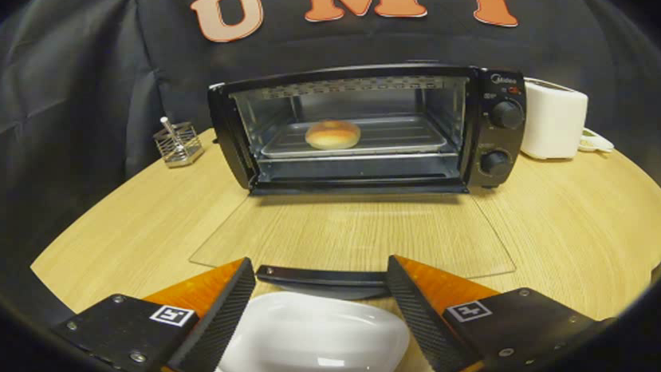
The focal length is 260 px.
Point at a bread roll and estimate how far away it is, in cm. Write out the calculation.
Pixel: (332, 134)
Opposite edges: (304, 136), (359, 133)
Span in pixels = √((359 - 304)² + (136 - 133)²) = 55 px
True span ≈ 7.3 cm
Depth = focal length × true span / span in pixels = 260 × 7.3 / 55 = 34.5 cm
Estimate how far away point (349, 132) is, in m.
0.336
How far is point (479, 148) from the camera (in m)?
0.243
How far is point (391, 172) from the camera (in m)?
0.316
